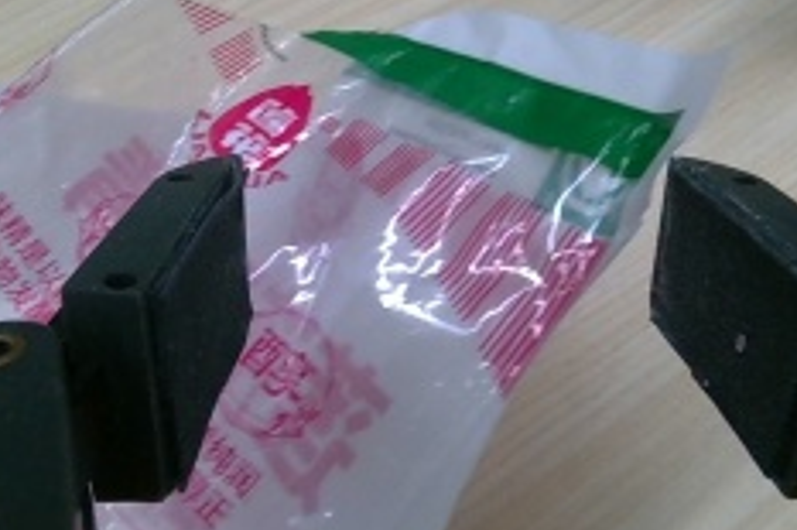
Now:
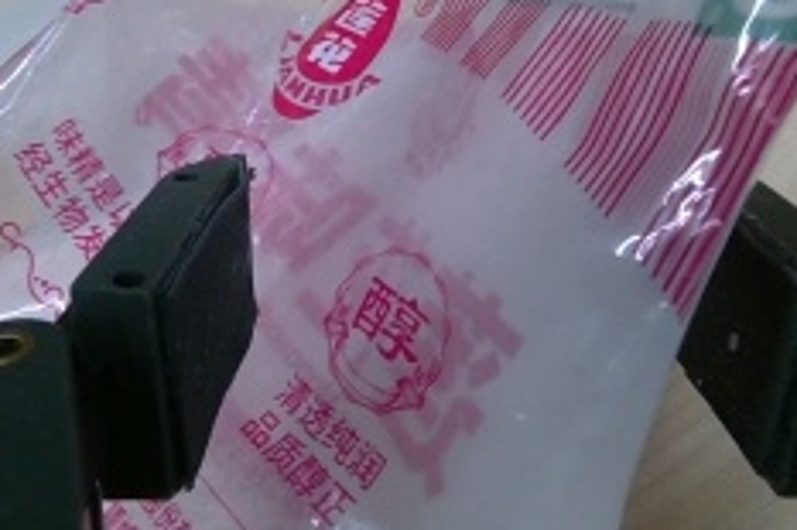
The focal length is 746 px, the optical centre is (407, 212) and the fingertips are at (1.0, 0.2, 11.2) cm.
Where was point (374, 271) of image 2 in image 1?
[267, 324]
